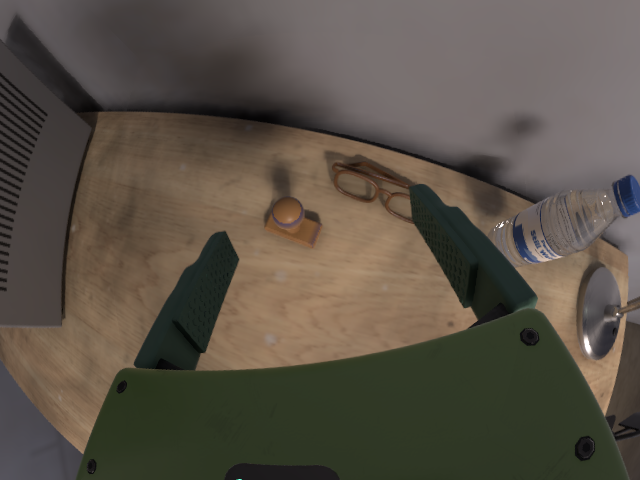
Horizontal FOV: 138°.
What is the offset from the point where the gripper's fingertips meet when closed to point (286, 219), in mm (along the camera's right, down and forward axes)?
(-29, -11, 94)

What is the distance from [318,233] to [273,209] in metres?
0.069

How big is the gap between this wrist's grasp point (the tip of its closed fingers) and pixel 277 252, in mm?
170

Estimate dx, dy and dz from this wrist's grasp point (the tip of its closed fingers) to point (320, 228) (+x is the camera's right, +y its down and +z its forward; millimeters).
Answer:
(2, -5, 150)

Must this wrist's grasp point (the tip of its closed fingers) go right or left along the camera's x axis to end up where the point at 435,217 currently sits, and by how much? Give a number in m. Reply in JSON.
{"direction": "right", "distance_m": 0.049}

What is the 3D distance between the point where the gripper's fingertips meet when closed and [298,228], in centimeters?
14.6

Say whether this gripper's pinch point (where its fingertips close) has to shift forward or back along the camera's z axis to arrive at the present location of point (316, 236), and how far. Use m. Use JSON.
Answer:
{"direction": "forward", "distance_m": 0.148}

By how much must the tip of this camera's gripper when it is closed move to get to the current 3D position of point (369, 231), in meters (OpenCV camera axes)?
(0.060, -0.002, 0.166)

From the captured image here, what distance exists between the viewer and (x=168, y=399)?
0.044m

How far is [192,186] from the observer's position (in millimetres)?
327

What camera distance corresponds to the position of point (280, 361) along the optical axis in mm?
279

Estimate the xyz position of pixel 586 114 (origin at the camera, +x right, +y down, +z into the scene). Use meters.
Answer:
(0.283, -0.133, 0.155)

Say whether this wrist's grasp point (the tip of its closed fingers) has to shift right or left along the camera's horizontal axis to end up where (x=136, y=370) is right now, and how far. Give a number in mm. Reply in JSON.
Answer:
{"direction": "left", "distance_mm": 48}

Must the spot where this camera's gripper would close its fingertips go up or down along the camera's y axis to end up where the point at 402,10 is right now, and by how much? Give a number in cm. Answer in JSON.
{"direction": "up", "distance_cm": 18.5}

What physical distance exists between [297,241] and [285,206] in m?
0.065

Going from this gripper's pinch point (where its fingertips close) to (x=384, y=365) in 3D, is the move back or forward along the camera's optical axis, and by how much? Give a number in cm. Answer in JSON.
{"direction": "back", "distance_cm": 10.3}

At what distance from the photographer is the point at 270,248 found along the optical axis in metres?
0.308

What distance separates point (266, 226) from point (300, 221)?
6.4 cm

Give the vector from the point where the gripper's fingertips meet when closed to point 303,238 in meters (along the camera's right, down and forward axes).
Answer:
(-0.017, 0.006, 0.147)

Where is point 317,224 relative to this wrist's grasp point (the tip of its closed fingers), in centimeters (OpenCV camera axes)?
(-0.2, -0.9, 15.0)
